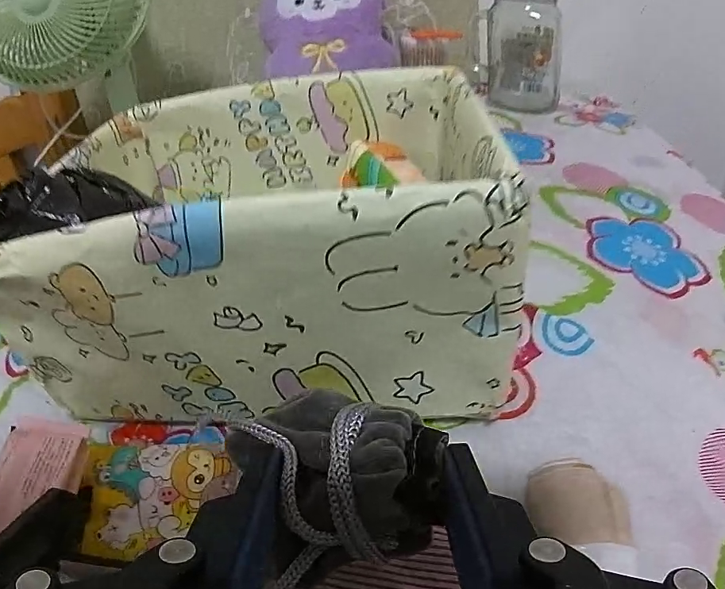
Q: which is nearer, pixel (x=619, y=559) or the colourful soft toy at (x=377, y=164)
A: pixel (x=619, y=559)
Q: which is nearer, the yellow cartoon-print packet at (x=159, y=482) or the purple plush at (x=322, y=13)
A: the yellow cartoon-print packet
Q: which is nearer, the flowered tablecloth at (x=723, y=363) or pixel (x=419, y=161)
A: the flowered tablecloth at (x=723, y=363)
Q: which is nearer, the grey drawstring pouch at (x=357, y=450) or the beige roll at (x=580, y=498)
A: the grey drawstring pouch
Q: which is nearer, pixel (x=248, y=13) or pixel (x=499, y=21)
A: pixel (x=499, y=21)
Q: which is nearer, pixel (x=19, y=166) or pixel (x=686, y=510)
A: pixel (x=686, y=510)
